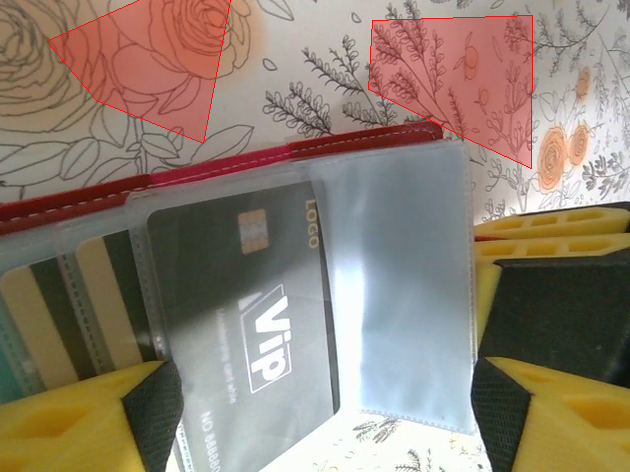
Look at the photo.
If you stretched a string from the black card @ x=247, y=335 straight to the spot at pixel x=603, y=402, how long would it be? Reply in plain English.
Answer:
0.081 m or so.
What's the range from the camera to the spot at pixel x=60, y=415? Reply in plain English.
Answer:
Estimated at 0.071 m.
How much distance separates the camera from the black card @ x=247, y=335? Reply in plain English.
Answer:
Close to 0.106 m.
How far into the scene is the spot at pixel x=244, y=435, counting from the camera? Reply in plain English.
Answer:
That's 0.111 m.
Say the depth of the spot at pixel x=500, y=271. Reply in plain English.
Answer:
I'd estimate 0.105 m.
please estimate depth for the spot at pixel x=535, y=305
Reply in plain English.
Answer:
The depth is 0.101 m.
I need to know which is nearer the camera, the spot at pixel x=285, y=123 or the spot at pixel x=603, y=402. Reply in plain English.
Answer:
That would be the spot at pixel x=603, y=402.
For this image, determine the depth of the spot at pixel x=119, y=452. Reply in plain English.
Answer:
0.069 m.
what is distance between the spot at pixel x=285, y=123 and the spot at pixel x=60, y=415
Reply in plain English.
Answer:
I get 0.090 m.
